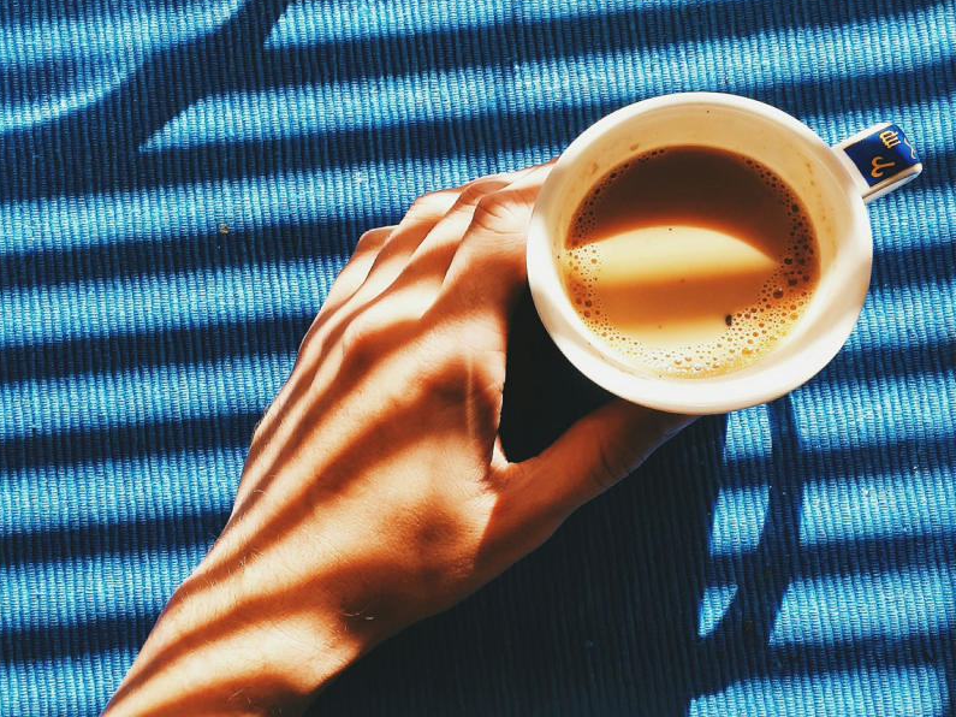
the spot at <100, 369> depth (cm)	47
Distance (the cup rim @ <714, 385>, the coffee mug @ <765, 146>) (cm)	7
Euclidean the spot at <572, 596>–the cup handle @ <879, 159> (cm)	18
